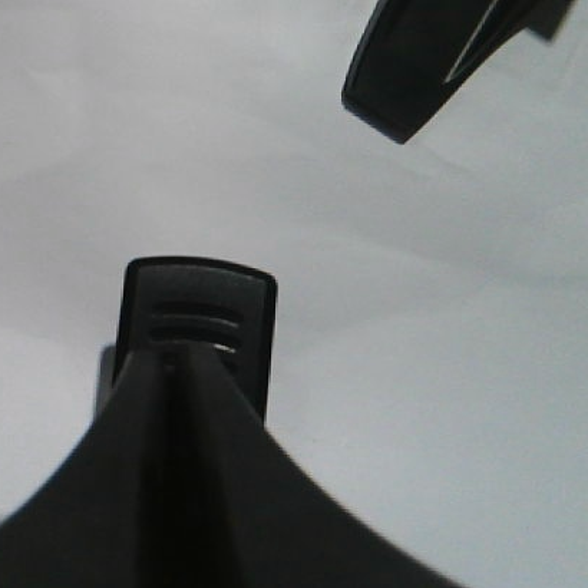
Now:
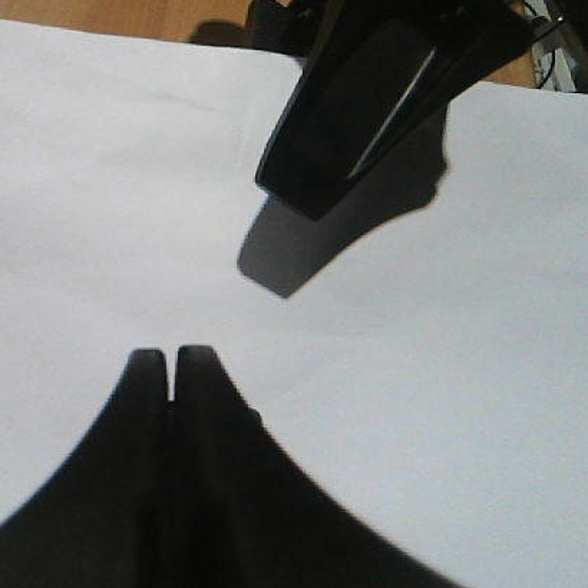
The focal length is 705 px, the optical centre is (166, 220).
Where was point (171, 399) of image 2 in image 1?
on the gripper
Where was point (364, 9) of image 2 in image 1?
moved
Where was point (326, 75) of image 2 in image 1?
moved
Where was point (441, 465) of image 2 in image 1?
[428, 382]
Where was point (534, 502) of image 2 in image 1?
[524, 428]
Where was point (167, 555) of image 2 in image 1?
on the gripper
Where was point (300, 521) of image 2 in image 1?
on the gripper
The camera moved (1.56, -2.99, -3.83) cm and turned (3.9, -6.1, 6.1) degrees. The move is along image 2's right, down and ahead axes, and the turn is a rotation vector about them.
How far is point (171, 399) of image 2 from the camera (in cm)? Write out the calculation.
Match in image 1: it moves with the camera, so can't triangulate
Depth: about 9.9 cm
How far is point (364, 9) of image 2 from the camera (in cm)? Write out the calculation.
Match in image 1: it moved, so can't triangulate
Depth: about 17.6 cm
